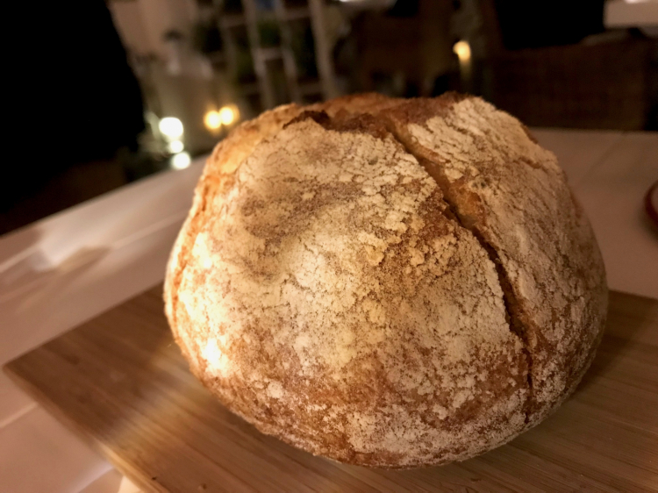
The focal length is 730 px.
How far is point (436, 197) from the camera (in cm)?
33.0
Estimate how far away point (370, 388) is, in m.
0.319
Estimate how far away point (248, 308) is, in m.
0.341
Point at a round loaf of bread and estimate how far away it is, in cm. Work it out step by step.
Position in the image: (386, 280)
Edge pixels: (172, 259), (604, 297)
Span in pixels = √((604 - 172)² + (297 - 259)²) = 434 px
True span ≈ 20.0 cm
Distance = focal length · true span / span in pixels = 730 · 20.0 / 434 = 33.6 cm
